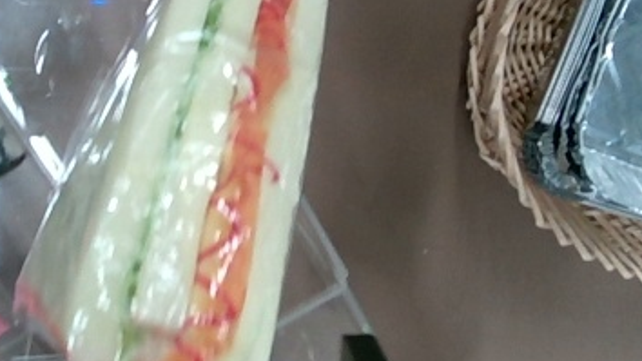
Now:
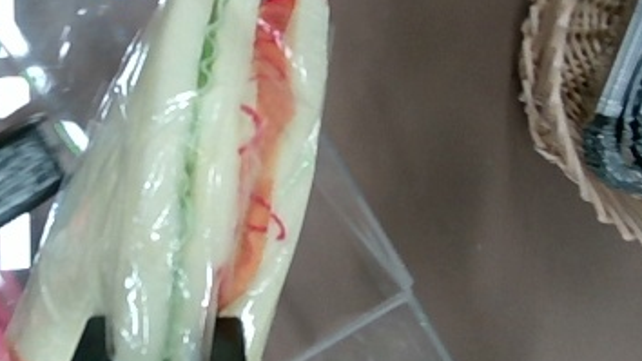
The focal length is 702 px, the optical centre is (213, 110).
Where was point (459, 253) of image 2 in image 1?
[405, 255]
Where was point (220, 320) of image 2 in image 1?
moved
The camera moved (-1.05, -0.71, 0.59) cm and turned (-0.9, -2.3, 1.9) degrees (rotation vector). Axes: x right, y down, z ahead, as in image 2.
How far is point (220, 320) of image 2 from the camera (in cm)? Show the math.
In image 1: it moved, so can't triangulate
Depth ≈ 14.4 cm
